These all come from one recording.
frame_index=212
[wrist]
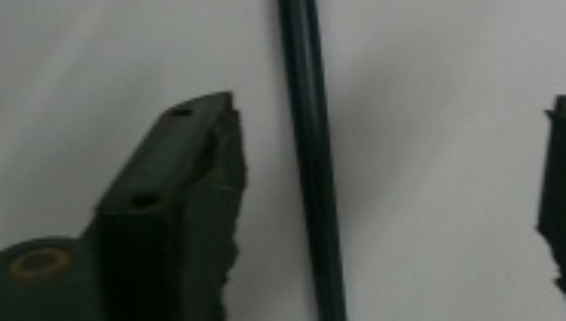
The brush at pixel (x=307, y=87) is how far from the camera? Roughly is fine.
Approximately 142 mm.
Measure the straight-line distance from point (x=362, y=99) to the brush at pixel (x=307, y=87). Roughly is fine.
Approximately 13 mm.
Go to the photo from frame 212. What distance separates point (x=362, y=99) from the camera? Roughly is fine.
Approximately 145 mm.
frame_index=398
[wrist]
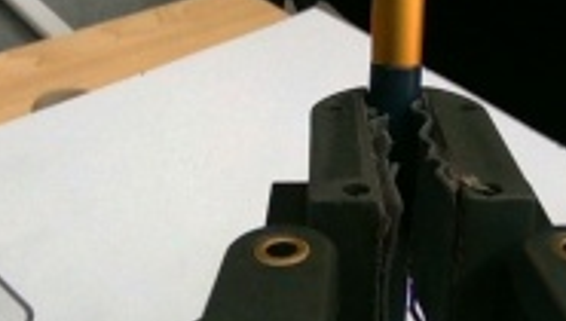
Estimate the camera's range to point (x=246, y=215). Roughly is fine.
Approximately 392 mm.
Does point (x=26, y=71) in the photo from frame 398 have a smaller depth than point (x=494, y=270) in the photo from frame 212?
No.
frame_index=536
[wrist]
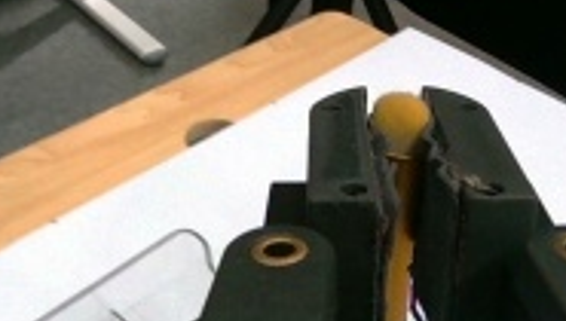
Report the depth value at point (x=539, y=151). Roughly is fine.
Approximately 534 mm.
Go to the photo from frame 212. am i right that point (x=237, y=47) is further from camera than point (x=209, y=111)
Yes.
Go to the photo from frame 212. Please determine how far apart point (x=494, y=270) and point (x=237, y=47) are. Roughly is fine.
Approximately 77 mm.
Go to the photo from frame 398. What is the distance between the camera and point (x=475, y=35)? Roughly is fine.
Approximately 1230 mm.
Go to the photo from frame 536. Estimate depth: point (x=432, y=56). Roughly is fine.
Approximately 628 mm.
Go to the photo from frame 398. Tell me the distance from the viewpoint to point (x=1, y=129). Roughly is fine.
Approximately 411 mm.
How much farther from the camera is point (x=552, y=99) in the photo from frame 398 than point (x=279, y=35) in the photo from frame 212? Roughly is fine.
1012 mm.
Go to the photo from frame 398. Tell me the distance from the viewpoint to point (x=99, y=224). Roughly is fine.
Approximately 367 mm.
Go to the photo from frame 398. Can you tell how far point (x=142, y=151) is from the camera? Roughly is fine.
Approximately 420 mm.
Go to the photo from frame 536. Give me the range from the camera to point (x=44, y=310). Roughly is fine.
Approximately 388 mm.
